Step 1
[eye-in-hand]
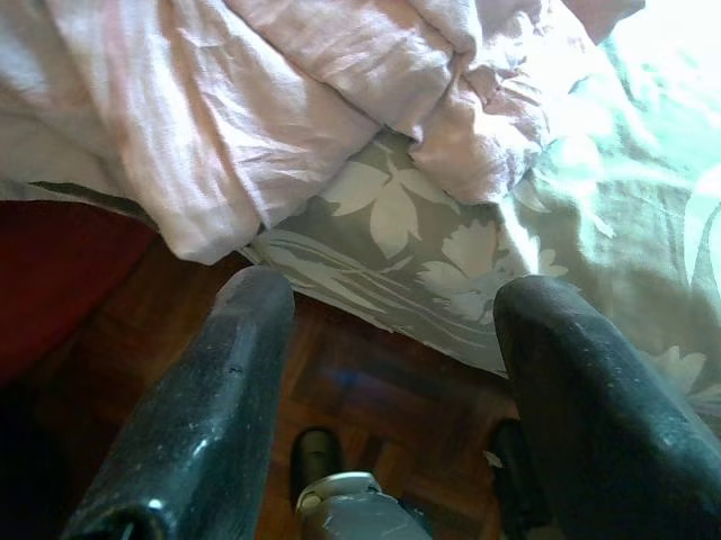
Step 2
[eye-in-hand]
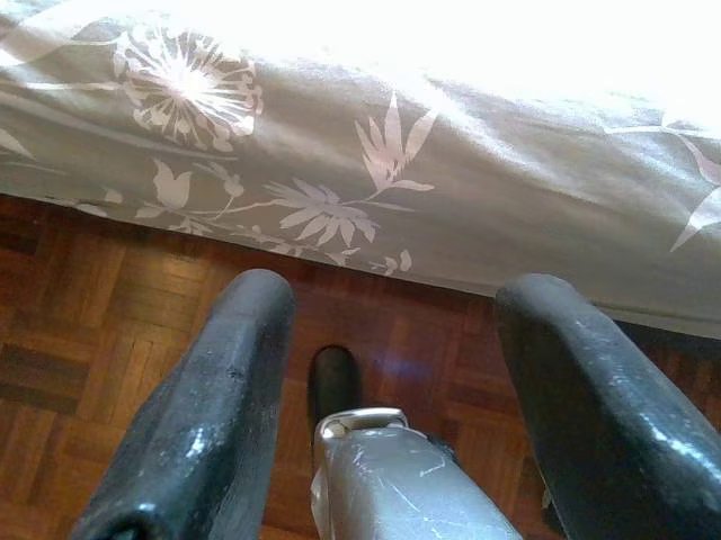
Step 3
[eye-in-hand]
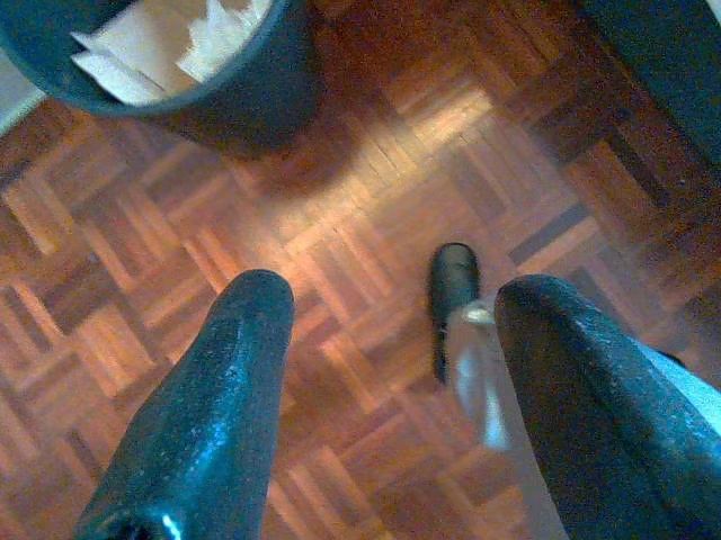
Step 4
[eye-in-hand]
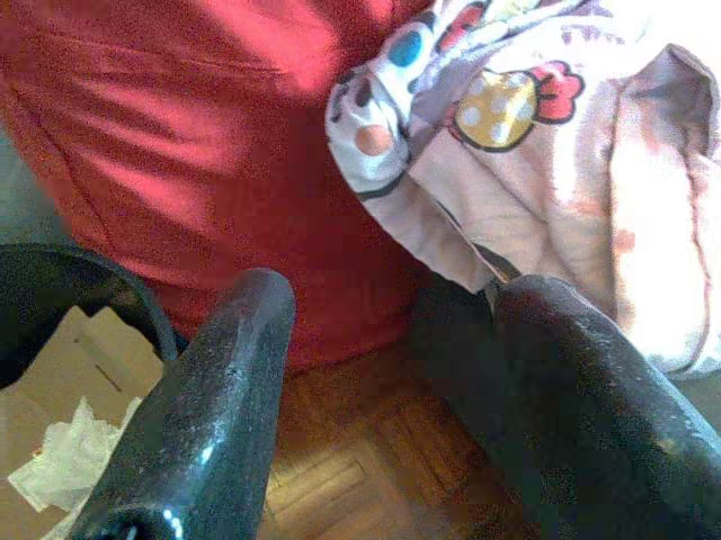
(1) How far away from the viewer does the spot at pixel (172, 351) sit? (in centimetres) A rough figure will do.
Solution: 37 centimeters
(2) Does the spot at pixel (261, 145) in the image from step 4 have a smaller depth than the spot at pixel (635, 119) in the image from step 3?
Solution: Yes
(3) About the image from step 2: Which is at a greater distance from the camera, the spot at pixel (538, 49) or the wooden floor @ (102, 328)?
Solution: The wooden floor @ (102, 328)
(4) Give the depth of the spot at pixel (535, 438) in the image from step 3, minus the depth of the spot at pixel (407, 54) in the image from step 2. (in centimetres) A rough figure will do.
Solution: -16 centimeters
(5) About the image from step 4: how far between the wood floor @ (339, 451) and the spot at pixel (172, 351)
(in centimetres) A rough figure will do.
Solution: 32 centimeters
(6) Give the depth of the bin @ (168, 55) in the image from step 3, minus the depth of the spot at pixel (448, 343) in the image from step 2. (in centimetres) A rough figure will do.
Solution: -12 centimeters
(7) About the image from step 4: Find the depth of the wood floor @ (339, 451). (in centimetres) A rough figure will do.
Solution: 60 centimeters
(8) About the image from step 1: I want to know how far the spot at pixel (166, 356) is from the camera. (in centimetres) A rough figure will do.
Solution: 63 centimeters
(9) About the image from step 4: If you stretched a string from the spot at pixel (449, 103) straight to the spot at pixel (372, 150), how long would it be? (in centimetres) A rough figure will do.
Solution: 7 centimeters
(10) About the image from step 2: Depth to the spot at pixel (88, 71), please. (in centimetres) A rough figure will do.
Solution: 26 centimeters
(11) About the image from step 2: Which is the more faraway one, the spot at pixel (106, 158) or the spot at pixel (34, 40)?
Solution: The spot at pixel (106, 158)
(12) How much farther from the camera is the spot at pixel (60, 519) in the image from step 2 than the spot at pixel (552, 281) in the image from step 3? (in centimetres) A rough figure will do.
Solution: 53 centimeters
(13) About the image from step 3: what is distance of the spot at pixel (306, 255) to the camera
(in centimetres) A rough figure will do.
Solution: 66 centimeters
